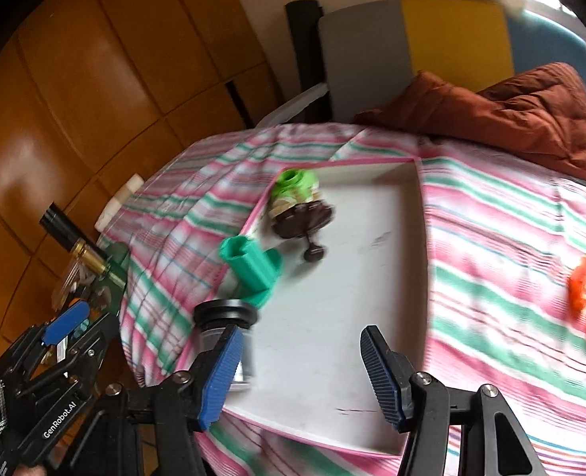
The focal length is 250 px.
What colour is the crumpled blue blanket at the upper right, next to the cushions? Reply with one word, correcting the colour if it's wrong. Brown
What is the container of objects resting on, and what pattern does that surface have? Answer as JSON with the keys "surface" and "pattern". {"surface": "bed", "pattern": "striped"}
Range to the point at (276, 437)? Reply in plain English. Relative to the camera, the point at (276, 437) sits at a depth of 5.4 in.
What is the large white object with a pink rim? A shallow tray or bin
